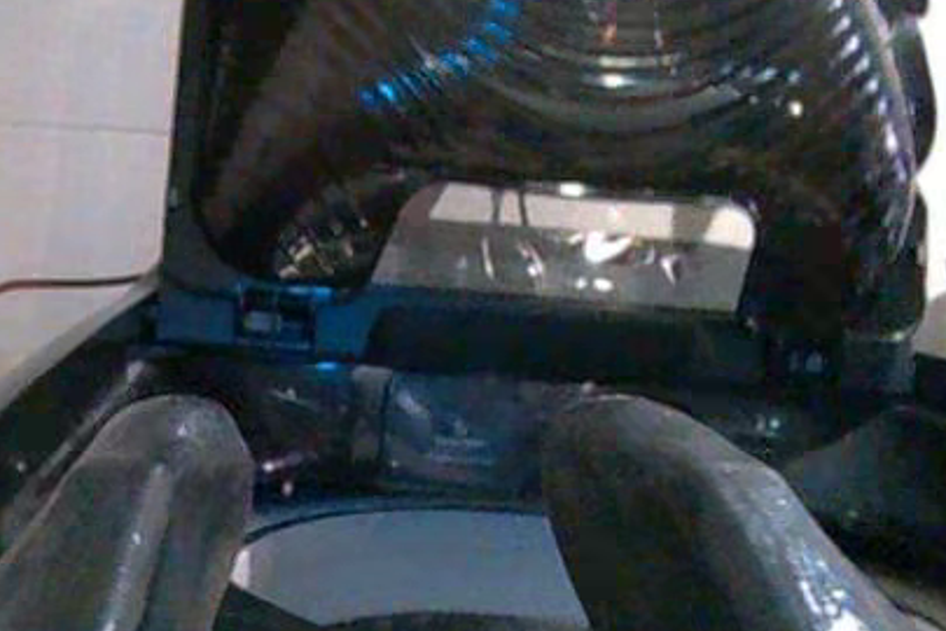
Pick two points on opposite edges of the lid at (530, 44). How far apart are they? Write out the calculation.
True span ≈ 48.6 cm
Edge pixels: (187, 18), (926, 76)
Apparent span = √((926 - 187)² + (76 - 18)²) = 741 px
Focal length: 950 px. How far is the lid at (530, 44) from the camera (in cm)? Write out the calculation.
Depth = focal length · true span / apparent span = 950 · 48.6 / 741 = 62.3 cm
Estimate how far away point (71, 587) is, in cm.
6.4
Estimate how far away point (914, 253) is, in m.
0.64
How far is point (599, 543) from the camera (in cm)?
9.0
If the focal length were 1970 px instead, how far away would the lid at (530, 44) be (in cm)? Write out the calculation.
Depth = focal length · true span / apparent span = 1970 · 48.6 / 741 = 129.2 cm
